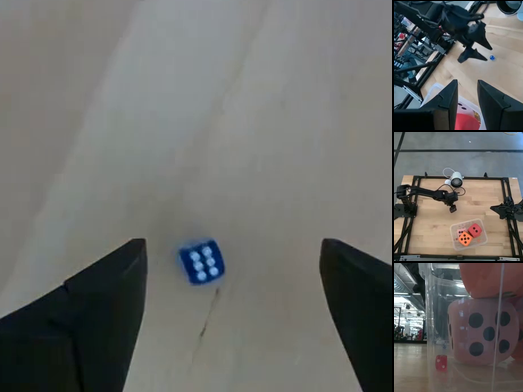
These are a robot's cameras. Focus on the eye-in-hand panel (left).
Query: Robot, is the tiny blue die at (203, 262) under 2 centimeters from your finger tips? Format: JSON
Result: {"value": false}
